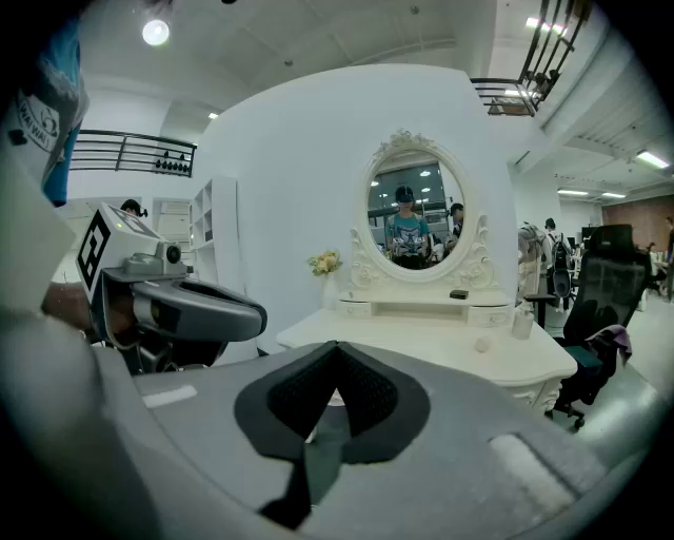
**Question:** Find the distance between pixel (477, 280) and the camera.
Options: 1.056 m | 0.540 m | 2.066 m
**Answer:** 0.540 m

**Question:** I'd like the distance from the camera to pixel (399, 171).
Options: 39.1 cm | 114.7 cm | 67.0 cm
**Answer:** 67.0 cm

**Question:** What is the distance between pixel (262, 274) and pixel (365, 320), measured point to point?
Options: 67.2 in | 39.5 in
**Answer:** 39.5 in

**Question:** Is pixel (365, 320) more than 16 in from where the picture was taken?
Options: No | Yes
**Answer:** Yes

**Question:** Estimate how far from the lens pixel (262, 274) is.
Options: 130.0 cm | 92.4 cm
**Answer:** 130.0 cm

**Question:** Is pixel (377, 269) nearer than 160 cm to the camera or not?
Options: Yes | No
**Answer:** Yes

